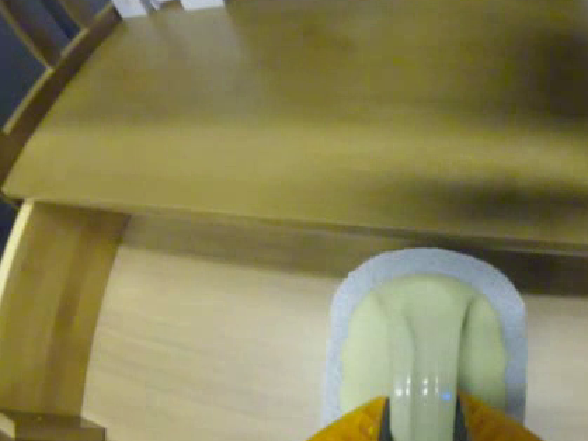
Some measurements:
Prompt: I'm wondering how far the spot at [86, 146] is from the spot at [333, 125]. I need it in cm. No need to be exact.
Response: ~16 cm.

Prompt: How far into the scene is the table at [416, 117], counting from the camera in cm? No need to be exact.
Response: ~20 cm.

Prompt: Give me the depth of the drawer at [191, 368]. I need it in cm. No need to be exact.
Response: ~29 cm.

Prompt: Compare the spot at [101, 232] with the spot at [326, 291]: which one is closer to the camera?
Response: The spot at [326, 291].

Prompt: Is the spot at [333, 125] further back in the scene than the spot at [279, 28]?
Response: No.

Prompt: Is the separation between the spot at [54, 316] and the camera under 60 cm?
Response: Yes.

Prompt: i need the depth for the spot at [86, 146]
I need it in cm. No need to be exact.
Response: ~26 cm.

